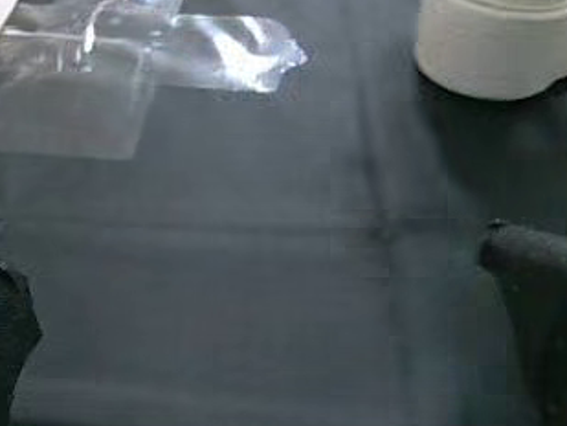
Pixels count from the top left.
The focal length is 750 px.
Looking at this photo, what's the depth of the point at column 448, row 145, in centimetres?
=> The point at column 448, row 145 sits about 28.8 cm away.
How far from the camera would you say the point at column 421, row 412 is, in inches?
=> Roughly 8.1 in from the viewpoint.
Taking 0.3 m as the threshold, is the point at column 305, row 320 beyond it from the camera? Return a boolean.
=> false
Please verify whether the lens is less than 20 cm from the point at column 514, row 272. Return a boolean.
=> true
